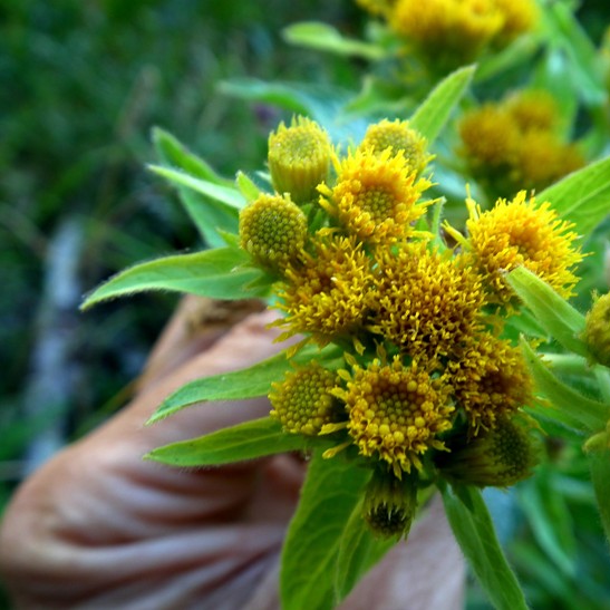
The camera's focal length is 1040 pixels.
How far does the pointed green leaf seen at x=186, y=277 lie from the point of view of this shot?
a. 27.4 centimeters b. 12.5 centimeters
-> b. 12.5 centimeters
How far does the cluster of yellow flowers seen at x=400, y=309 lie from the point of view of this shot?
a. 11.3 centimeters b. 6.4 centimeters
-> a. 11.3 centimeters
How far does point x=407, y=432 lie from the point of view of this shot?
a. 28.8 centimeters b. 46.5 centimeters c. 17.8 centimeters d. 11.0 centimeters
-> d. 11.0 centimeters
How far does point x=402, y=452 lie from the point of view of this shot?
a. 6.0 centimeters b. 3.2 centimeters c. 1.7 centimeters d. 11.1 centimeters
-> d. 11.1 centimeters
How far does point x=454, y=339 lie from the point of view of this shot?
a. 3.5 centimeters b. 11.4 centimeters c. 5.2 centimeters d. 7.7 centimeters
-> b. 11.4 centimeters
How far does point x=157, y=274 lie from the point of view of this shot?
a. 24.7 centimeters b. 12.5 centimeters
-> b. 12.5 centimeters
